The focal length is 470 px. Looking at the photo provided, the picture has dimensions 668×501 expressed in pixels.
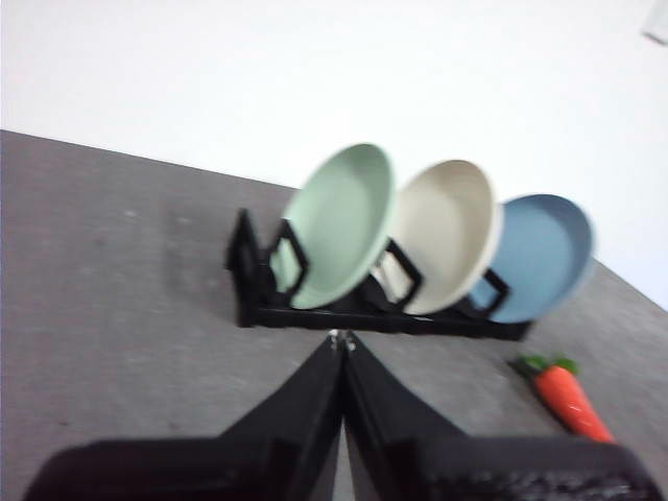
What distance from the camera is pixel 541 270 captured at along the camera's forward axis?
0.642 meters

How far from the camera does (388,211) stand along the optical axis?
1.511ft

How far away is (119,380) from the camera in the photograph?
37.7 centimetres

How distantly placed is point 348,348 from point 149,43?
0.708 m

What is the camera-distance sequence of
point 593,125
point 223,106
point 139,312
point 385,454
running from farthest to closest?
point 593,125
point 223,106
point 139,312
point 385,454

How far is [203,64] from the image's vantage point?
0.723 metres

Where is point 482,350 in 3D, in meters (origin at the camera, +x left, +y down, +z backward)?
(-0.181, 0.127, -0.609)

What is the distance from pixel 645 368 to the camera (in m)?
0.724

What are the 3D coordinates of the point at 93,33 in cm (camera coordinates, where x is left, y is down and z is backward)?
(34.2, -30.0, -65.5)

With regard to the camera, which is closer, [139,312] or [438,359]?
[139,312]

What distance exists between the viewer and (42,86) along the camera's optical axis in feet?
2.192

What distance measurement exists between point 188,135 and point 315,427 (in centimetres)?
76.3

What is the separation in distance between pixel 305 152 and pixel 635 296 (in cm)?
75.2

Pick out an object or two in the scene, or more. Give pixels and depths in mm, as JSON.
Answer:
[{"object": "rack", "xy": [366, 307], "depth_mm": 587}]

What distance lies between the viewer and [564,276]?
2.017 ft

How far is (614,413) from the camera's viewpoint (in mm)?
587

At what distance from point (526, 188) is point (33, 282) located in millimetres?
967

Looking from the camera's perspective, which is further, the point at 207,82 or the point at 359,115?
the point at 359,115
